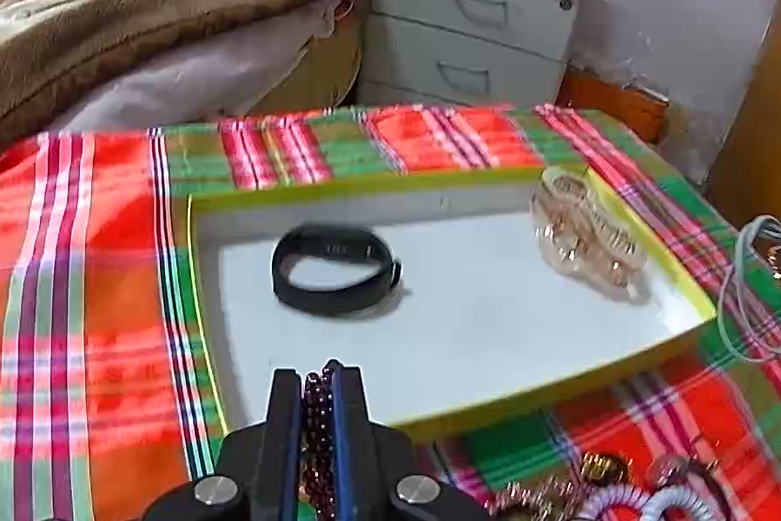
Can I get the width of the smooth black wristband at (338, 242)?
That'd be about 6.9 centimeters.
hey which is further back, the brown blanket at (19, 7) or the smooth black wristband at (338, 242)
The brown blanket is deeper.
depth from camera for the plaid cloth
The camera is 21.4 centimeters from the plaid cloth.
